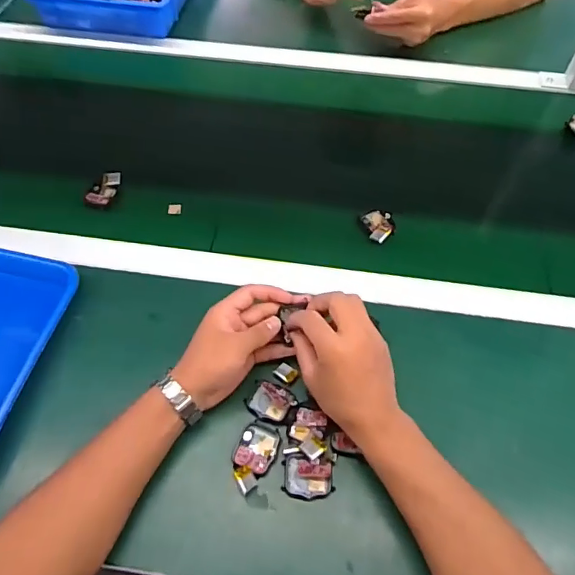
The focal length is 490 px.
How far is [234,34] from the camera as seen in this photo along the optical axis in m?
0.994

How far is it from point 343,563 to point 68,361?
33.8cm

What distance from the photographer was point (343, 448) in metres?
0.464

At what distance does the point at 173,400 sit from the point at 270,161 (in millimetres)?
534

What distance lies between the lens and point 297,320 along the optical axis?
452 millimetres

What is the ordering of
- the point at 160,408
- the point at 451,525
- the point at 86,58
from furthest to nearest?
the point at 86,58
the point at 160,408
the point at 451,525

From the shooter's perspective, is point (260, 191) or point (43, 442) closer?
point (43, 442)

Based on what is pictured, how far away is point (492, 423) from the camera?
507mm

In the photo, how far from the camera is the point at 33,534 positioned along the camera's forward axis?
0.380m

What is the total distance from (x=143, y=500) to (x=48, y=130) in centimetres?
96.2

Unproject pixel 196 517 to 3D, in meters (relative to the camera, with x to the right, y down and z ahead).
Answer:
(-0.081, 0.206, 0.437)

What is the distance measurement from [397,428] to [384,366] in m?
0.054

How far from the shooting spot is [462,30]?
2.919 feet

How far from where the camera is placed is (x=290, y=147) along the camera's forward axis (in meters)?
0.862

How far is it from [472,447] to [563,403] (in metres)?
0.106

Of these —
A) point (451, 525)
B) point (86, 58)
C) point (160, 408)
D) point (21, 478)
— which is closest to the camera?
point (451, 525)

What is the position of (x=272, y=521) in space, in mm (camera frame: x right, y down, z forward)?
(-14, 211, 440)

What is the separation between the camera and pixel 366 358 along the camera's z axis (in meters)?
0.419

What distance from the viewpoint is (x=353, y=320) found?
42.5 centimetres

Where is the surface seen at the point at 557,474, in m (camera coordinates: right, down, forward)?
(0.267, 0.185, 0.482)

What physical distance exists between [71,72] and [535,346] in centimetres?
89.3

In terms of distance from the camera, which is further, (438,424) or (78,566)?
(438,424)

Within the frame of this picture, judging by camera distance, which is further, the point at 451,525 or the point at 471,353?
the point at 471,353
